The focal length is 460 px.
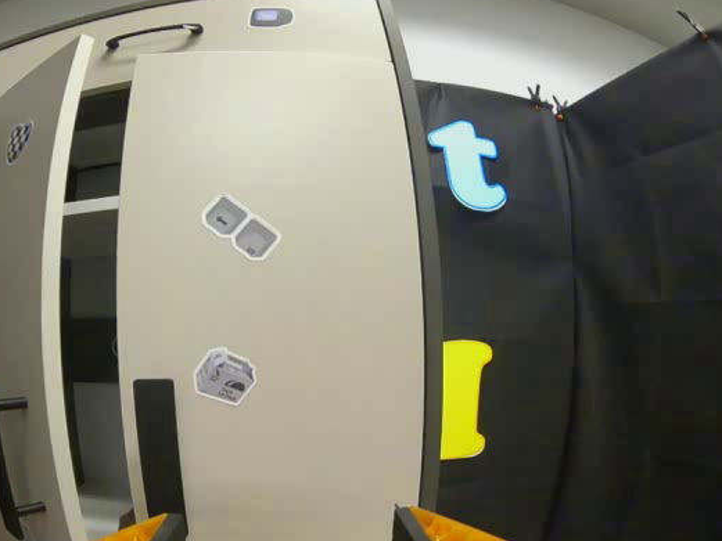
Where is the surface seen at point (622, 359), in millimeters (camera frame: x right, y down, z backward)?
(663, 218, -948)

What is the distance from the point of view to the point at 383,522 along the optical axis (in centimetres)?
33.7

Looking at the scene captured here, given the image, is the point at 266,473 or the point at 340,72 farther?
the point at 340,72

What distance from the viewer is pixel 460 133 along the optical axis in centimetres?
114.4

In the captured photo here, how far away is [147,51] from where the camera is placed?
396mm

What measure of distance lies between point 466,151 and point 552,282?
1.475 feet

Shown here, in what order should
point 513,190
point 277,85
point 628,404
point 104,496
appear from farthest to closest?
1. point 513,190
2. point 628,404
3. point 104,496
4. point 277,85

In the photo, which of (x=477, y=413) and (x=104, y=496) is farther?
(x=477, y=413)

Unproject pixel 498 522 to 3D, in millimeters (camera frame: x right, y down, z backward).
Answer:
(415, 751, -995)

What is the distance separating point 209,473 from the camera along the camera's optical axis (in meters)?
0.31

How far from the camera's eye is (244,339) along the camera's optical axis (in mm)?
333

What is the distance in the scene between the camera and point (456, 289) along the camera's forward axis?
3.516 feet

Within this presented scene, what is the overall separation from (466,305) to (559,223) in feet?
1.32

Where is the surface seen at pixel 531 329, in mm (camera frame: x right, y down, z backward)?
(450, 161, -1092)

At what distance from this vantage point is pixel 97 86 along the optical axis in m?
0.38

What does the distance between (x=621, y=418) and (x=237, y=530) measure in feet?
3.22

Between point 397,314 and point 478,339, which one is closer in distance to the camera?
point 397,314

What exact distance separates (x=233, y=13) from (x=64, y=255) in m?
0.49

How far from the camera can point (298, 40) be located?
0.42m

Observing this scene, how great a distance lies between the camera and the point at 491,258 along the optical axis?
1.10 m

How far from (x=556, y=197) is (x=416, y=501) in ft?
3.56

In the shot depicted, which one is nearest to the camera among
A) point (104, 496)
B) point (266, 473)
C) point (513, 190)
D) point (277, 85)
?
point (266, 473)

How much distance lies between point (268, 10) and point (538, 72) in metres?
1.21
